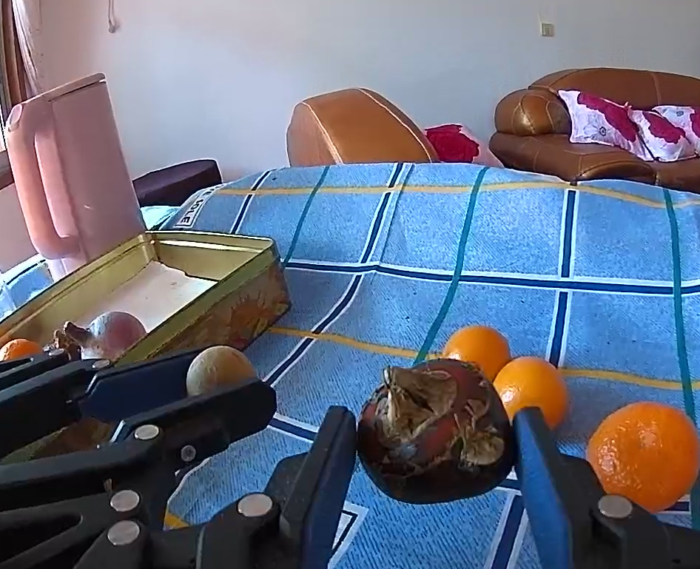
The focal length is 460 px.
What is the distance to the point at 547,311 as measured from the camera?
27.4 centimetres

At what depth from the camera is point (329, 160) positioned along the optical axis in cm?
131.2

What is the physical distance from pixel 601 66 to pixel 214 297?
3.136 meters

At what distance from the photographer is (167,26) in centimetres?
206.3

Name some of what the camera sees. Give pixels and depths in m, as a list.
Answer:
- larger orange (644, 456): 0.132 m
- dark reddish-brown fruit (435, 433): 0.107 m
- pink pitcher (69, 170): 0.405 m

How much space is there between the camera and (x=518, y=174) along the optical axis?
1.105 feet

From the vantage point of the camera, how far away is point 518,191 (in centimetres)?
32.5

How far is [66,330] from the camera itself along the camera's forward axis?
24.8 cm

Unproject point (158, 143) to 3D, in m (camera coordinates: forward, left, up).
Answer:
(2.344, 1.113, 0.794)

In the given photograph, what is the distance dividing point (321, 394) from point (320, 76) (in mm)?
2411

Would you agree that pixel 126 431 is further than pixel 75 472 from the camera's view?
Yes

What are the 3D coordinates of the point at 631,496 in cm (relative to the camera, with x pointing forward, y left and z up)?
(13.1, -10.1, -7.9)

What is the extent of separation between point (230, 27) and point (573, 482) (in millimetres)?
2610

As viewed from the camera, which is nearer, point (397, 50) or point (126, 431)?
point (126, 431)

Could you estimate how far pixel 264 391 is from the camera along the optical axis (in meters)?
0.142

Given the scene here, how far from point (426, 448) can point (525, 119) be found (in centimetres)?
252.8

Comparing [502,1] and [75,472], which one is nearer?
[75,472]

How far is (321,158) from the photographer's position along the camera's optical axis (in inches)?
55.51
